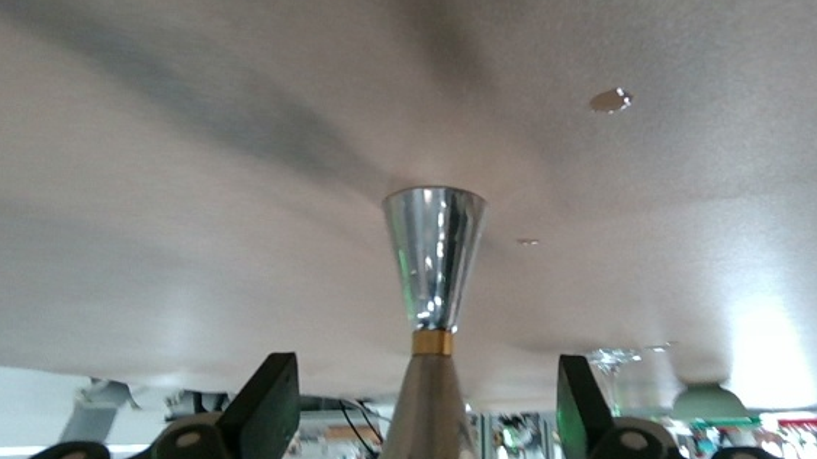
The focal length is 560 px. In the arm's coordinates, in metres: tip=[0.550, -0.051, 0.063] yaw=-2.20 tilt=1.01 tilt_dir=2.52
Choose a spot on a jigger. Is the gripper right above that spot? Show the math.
Jigger: pixel (434, 266)
Where the gripper would land: (426, 179)
Error right in the image ≈ 0.001 m
Error up in the image ≈ -0.023 m
Image right, in the arm's axes = (cos(yaw), sin(yaw)) = (cos(-2.20), sin(-2.20)) = (-0.589, -0.808)
Image up, in the arm's axes = (-sin(yaw), cos(yaw)) = (0.808, -0.589)
Move = error right × image right + error up × image up = 0.001 × (-0.589, -0.808) + (-0.023) × (0.808, -0.589) = (-0.019, 0.013) m
Target = tip + move = (0.550, -0.051) + (-0.019, 0.013) = (0.531, -0.038) m
Distance to move = √((-0.019)² + 0.013²) = 0.023 m
Lined up (within 0.02 m)? 0.023 ≥ 0.02, so no
